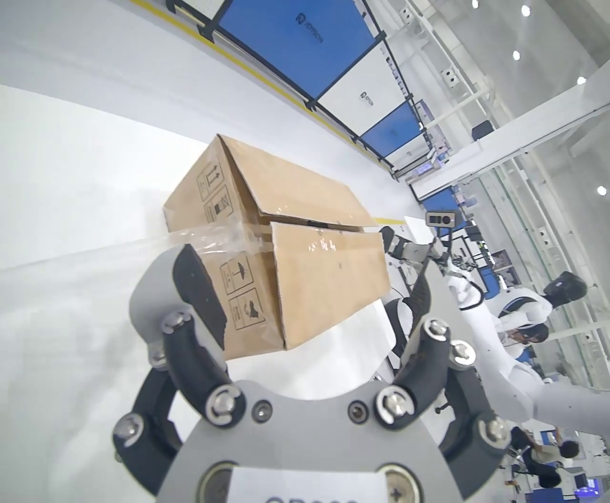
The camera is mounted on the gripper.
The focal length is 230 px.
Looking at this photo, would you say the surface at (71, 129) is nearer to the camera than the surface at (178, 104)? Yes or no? yes
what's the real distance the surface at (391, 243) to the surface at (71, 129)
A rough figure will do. approx 0.55m
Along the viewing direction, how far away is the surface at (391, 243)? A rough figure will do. Around 0.49m.
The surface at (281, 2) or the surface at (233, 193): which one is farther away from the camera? The surface at (281, 2).
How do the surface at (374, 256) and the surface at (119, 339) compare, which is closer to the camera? Should be the surface at (119, 339).
